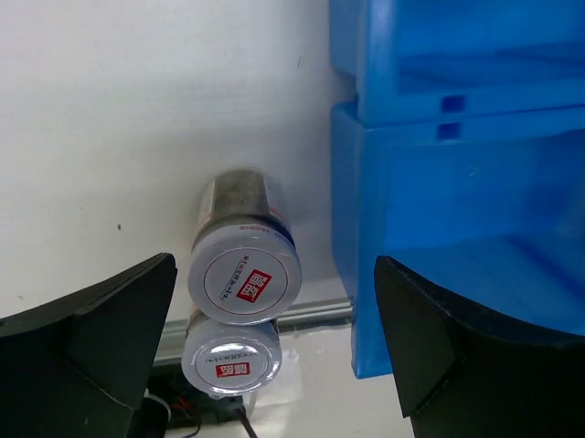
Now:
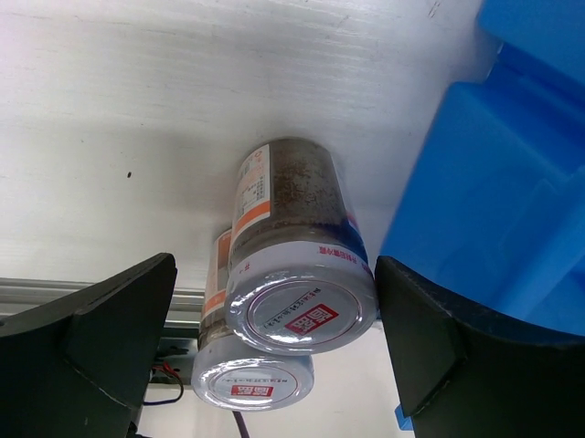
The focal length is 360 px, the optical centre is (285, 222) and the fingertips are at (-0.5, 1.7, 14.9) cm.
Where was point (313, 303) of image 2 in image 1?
[249, 270]
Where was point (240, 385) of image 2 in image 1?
[222, 365]
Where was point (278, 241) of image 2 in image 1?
[213, 230]
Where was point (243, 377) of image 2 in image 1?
[221, 355]
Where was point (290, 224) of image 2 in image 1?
[223, 218]
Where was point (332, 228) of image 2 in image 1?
[255, 217]
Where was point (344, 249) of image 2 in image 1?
[260, 225]
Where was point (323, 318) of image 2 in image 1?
[261, 283]
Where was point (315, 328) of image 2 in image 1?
[260, 294]
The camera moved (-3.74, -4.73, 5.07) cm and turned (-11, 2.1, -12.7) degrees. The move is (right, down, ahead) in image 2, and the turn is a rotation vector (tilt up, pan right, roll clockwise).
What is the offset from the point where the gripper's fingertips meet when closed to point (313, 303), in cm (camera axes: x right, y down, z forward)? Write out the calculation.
Same point in image 1: (249, 270)
Lens distortion: small
With the camera's turn undone = (249, 270) rotated by (11, -2.1, 12.7) degrees = (234, 191)
Parallax in y = 191 - 303 = -112 px
Pixels from centre = 191 - 222 = -31 px
Depth = (focal length * move down - pixels from centre * move ahead) / parallax = (360 * (-4.73) - (-31) * 5.07) / (-112) = (-1702.8 - (-157.17)) / (-112) = -1545.63 / (-112) = 13.8 cm
Right of the camera = (x - centre x) * depth / focal length = (313 - 285) * 13.8 / 360 = 1.1 cm
Down from the camera = (y - centre y) * depth / focal length = (303 - 222) * 13.8 / 360 = 3.1 cm
Offset = (right, down, depth) - fingertips = (1.1, 3.1, 13.8) - (-0.5, 1.7, 14.9) = (1.6, 1.4, -1.1) cm
Between the fingers? yes
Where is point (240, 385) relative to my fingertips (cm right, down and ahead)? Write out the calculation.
Same point in image 1: (222, 365)
Lens distortion: small
With the camera's turn undone = (222, 365) rotated by (11, -2.1, 12.7) degrees = (191, 273)
Parallax in y = 273 - 385 = -112 px
Pixels from centre = 273 - 222 = 51 px
Depth = (focal length * move down - pixels from centre * move ahead) / parallax = (360 * (-4.73) - 51 * 5.07) / (-112) = (-1702.8 - 258.57) / (-112) = -1961.37 / (-112) = 17.5 cm
Right of the camera = (x - centre x) * depth / focal length = (240 - 285) * 17.5 / 360 = -2.2 cm
Down from the camera = (y - centre y) * depth / focal length = (385 - 222) * 17.5 / 360 = 7.9 cm
Offset = (right, down, depth) - fingertips = (-2.2, 7.9, 17.5) - (-0.5, 1.7, 14.9) = (-1.7, 6.2, 2.6) cm
Between the fingers? no
